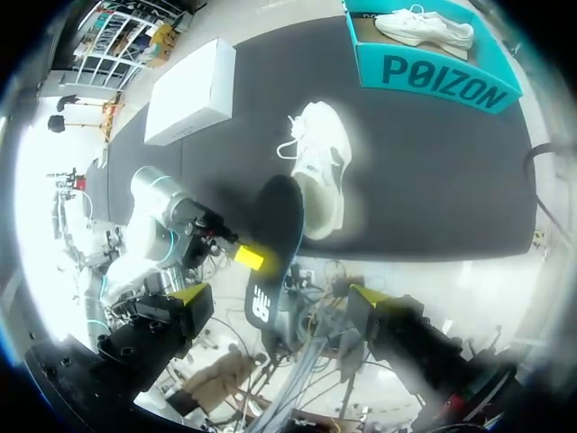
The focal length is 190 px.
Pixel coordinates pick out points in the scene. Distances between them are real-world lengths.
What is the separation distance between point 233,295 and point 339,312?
990 mm

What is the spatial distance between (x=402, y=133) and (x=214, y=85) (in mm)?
484

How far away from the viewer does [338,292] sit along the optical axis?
42.67 inches

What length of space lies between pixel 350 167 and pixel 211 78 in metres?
0.43

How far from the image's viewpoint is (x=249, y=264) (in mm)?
279

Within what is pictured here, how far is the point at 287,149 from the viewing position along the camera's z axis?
43.6 cm

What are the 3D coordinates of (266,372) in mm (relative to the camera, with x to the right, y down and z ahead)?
(-119, 1096, 1038)

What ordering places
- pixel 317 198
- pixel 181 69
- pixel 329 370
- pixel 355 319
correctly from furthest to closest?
pixel 329 370 > pixel 181 69 > pixel 317 198 > pixel 355 319

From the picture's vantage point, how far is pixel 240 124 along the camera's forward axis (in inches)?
18.88

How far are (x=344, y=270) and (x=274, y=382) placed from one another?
130.5cm

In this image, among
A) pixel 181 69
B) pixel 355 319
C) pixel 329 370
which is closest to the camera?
pixel 355 319

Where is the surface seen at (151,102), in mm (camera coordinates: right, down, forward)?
(-535, -473, 524)

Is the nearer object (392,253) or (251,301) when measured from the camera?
(251,301)

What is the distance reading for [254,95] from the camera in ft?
1.47

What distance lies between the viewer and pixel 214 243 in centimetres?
29.8

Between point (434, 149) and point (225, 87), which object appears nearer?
point (434, 149)

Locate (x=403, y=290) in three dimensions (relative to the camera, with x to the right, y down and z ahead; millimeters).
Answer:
(801, 473, 1021)

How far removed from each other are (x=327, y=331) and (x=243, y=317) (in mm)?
929

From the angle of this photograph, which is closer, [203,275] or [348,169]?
[348,169]

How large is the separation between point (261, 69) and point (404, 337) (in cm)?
61.9

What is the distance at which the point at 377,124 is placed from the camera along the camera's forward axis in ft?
1.13

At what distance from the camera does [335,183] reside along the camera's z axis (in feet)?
1.10

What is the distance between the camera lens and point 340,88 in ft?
1.18
